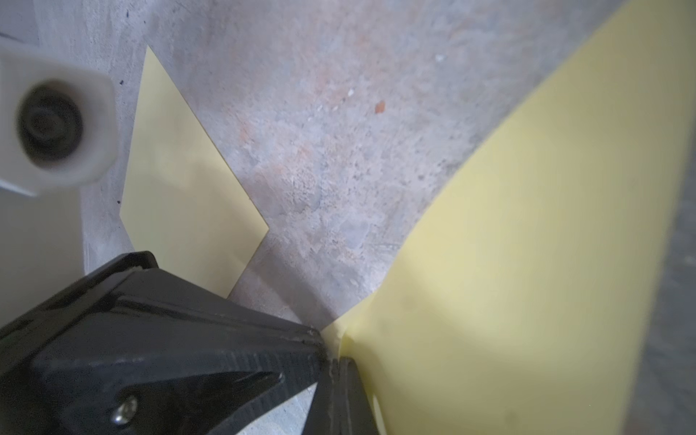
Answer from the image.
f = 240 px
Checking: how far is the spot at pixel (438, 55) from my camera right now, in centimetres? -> 7.0 cm, roughly.
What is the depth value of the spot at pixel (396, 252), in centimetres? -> 8.1 cm or so.
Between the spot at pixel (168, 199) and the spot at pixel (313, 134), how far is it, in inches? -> Approximately 5.2 in.
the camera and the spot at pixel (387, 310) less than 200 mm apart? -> Yes
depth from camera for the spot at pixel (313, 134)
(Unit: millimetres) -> That's 94 mm.
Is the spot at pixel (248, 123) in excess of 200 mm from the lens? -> No
